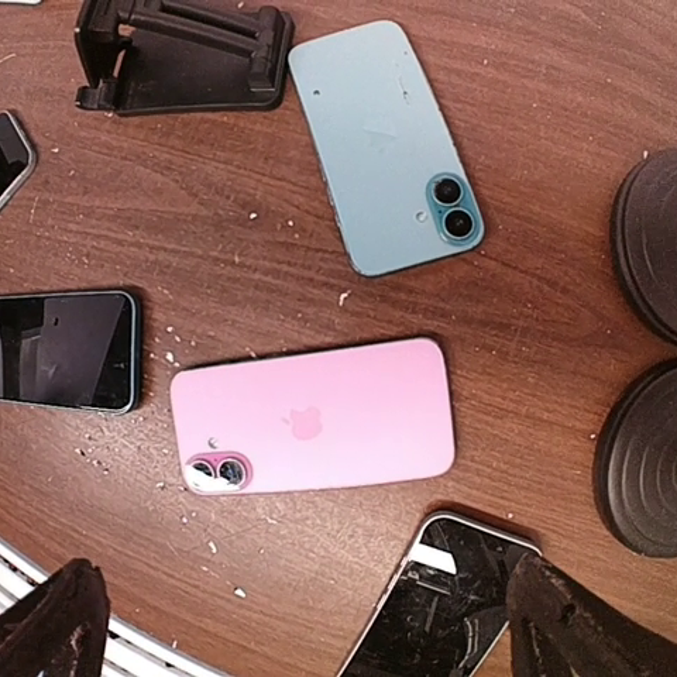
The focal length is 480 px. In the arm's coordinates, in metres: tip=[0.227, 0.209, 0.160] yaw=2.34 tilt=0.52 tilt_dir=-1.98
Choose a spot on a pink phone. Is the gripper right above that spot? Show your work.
Pink phone: at (349, 416)
Going straight down, the gripper lands at: (366, 459)
Gap right in the image ≈ -0.009 m
Gap up in the image ≈ 0.022 m
Image right, in the arm's axes = (cos(yaw), sin(yaw)) = (cos(2.34), sin(2.34)) = (-0.696, 0.718)
Image up, in the arm's axes = (-sin(yaw), cos(yaw)) = (-0.718, -0.696)
Move = gap right × image right + gap up × image up = -0.009 × (-0.696, 0.718) + 0.022 × (-0.718, -0.696) = (-0.010, -0.022) m
Target = tip + move = (0.227, 0.209) + (-0.010, -0.022) = (0.217, 0.187) m
Length of the move = √((-0.010)² + (-0.022)²) = 0.024 m
Lined up (within 0.02 m)? 0.024 ≥ 0.02, so no
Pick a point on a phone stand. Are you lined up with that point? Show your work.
Phone stand: at (188, 57)
Going straight down, the gripper lands at: (366, 459)
Gap right in the image ≈ -0.099 m
Gap up in the image ≈ 0.239 m
Image right, in the arm's axes = (cos(yaw), sin(yaw)) = (cos(2.34), sin(2.34)) = (-0.696, 0.718)
Image up, in the arm's axes = (-sin(yaw), cos(yaw)) = (-0.718, -0.696)
Move = gap right × image right + gap up × image up = -0.099 × (-0.696, 0.718) + 0.239 × (-0.718, -0.696) = (-0.103, -0.237) m
Target = tip + move = (0.227, 0.209) + (-0.103, -0.237) = (0.124, -0.028) m
Length of the move = √((-0.103)² + (-0.237)²) = 0.258 m
Lined up (within 0.02 m)? 0.258 ≥ 0.02, so no
